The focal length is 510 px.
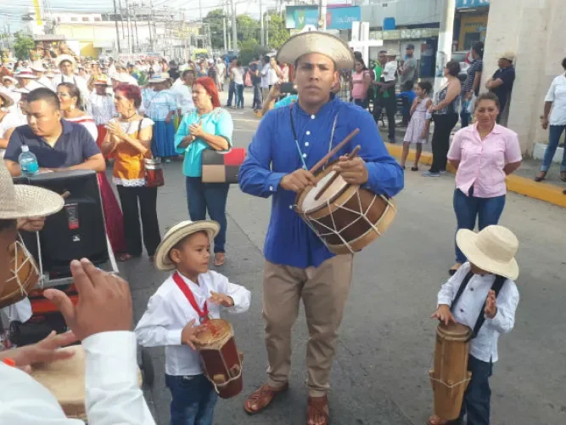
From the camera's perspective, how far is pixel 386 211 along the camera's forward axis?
2741 mm

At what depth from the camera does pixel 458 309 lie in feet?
9.48

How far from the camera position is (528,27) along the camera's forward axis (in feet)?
30.7

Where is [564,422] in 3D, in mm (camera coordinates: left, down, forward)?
(-1694, 1259, 3157)

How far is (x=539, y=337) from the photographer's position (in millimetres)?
4054

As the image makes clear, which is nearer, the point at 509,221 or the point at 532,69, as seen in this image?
the point at 509,221

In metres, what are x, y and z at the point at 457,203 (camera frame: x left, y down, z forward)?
(-1.74, -0.09, 5.20)

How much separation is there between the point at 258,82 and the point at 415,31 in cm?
960

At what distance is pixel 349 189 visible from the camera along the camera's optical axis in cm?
258

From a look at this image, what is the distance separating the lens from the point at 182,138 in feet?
17.1

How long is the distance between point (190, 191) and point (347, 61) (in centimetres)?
271

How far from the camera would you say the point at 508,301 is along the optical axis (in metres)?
2.81

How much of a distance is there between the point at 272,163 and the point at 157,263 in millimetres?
881

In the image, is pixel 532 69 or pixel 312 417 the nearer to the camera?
pixel 312 417

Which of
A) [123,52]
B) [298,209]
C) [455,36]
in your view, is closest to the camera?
[298,209]

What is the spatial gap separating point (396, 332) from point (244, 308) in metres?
1.80

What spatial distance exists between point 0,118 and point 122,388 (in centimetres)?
536

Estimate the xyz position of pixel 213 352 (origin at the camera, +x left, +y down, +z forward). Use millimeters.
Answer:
(330, 662, 2432)

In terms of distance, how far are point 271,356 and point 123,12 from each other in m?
59.3

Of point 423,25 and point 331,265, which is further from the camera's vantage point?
point 423,25

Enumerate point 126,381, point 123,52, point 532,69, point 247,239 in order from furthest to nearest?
point 123,52, point 532,69, point 247,239, point 126,381

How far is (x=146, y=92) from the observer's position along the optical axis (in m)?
9.59

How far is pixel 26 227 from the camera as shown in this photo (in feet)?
10.1
